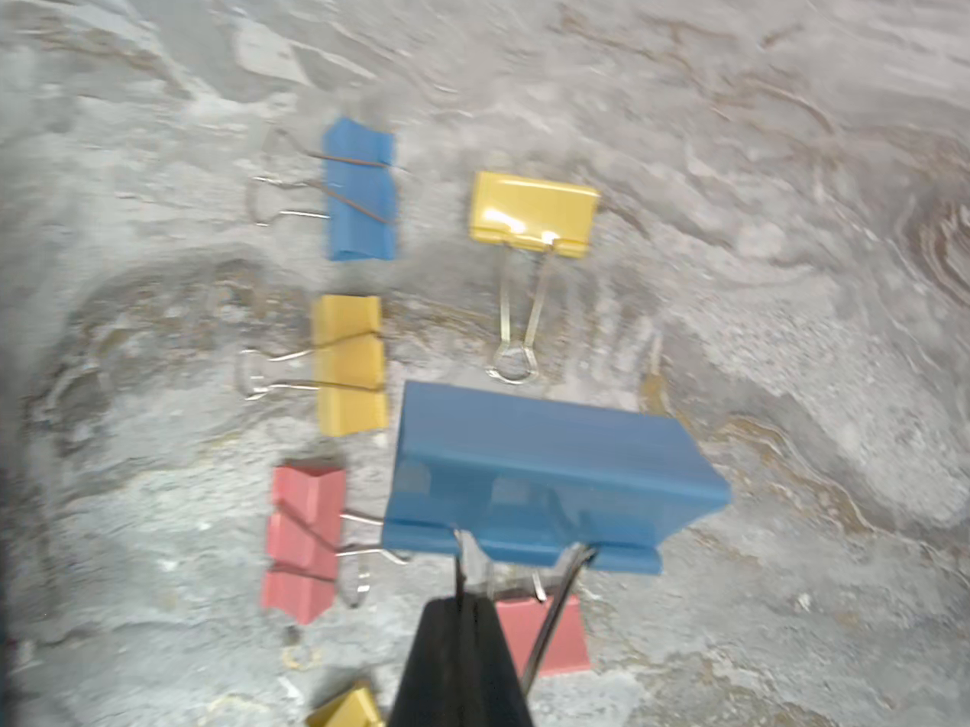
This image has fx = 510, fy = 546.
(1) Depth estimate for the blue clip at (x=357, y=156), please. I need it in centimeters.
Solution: 21 cm
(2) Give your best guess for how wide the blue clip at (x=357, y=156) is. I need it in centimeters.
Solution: 3 cm
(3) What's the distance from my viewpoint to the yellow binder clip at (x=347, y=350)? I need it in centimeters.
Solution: 20 cm
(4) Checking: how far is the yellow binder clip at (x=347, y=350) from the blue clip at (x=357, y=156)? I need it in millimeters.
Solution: 74 mm
